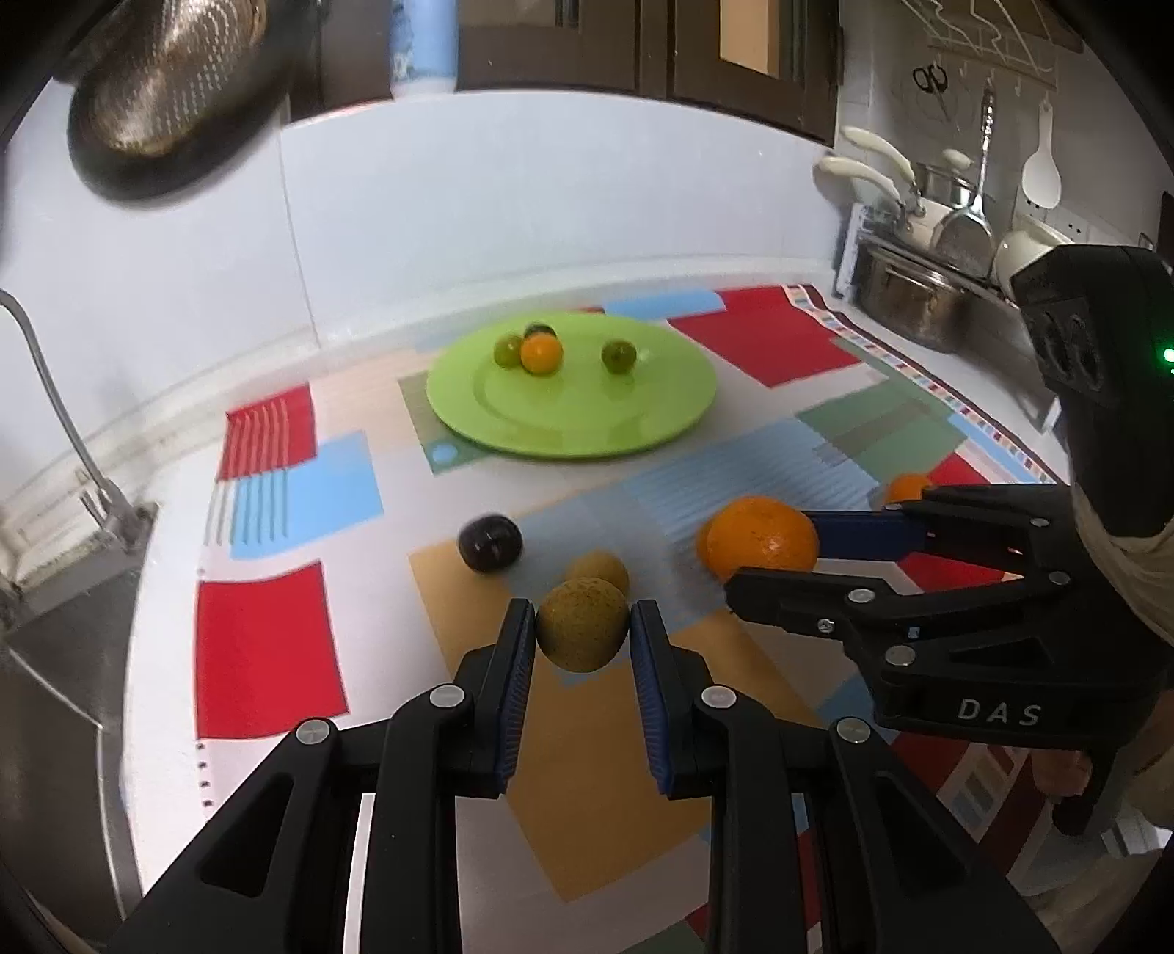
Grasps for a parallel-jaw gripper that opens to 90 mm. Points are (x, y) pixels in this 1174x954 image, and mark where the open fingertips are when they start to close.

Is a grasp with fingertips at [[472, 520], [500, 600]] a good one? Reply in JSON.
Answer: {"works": true}

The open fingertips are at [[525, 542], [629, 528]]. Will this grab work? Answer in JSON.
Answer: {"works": false, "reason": "finger_hits_object"}

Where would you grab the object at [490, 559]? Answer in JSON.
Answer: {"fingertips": [[440, 558], [545, 544]]}

